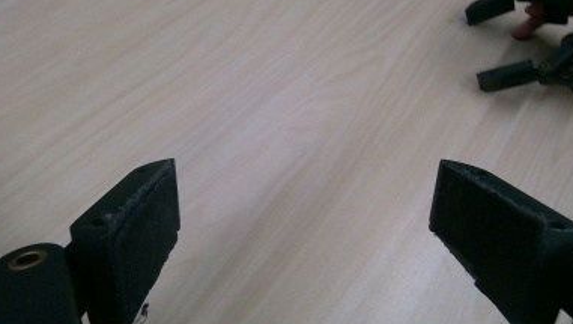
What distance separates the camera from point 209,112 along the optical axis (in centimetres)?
25.9

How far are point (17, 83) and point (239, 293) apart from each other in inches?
9.31

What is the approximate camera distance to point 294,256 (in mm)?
222

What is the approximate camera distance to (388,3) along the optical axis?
346 millimetres

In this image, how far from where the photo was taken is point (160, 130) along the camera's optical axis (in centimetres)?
24.7

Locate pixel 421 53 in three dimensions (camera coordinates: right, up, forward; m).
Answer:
(0.132, 0.106, 0.321)

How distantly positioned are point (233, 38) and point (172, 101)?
0.281 ft

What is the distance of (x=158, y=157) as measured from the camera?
0.24 meters

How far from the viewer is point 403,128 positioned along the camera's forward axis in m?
0.28

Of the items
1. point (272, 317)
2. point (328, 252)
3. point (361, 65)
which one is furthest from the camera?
point (361, 65)

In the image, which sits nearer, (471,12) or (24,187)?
(24,187)

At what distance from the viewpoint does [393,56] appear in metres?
0.31

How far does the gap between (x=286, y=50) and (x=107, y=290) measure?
0.27 meters

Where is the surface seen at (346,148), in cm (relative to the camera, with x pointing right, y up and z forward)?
(4.8, 1.1, 26.3)

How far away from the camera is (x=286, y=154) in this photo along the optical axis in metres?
0.25

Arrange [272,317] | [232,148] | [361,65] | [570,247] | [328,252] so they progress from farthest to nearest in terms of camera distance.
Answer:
[361,65]
[232,148]
[328,252]
[272,317]
[570,247]

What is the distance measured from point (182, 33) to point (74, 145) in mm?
133

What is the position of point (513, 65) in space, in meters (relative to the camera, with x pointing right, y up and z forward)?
(0.193, 0.082, 0.280)

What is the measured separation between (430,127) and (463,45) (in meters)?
0.12

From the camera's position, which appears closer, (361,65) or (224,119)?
(224,119)

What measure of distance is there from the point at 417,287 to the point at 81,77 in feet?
0.98

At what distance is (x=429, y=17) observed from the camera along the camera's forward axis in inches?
13.58
